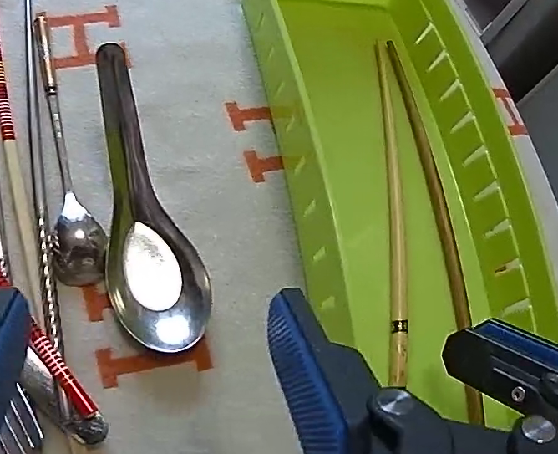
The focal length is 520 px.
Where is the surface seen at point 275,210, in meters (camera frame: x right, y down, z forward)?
(-0.002, -0.008, 0.240)

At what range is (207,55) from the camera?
10.19 inches

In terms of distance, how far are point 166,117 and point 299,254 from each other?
0.296 feet

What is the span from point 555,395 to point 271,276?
0.13m

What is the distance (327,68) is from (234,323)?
15.0cm

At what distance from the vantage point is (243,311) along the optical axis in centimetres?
21.9

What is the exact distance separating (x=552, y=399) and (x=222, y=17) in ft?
0.80

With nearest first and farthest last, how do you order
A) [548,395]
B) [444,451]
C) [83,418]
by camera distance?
[444,451], [548,395], [83,418]

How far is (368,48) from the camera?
0.971ft

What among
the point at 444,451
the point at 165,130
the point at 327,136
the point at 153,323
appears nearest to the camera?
the point at 444,451

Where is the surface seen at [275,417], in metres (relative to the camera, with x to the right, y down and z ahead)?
(0.002, 0.080, 0.208)

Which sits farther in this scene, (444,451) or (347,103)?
(347,103)

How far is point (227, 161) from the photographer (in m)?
0.24

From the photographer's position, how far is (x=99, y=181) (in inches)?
8.52

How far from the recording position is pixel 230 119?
249 mm

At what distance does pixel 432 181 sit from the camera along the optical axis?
0.884 feet

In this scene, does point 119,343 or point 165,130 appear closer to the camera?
point 119,343

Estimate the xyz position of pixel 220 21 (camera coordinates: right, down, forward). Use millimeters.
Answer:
(-29, -114, 270)

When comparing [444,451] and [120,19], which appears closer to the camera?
[444,451]

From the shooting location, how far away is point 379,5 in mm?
313

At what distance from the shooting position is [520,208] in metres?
0.24

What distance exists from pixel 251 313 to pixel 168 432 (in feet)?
0.20

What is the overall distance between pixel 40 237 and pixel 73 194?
0.03 meters
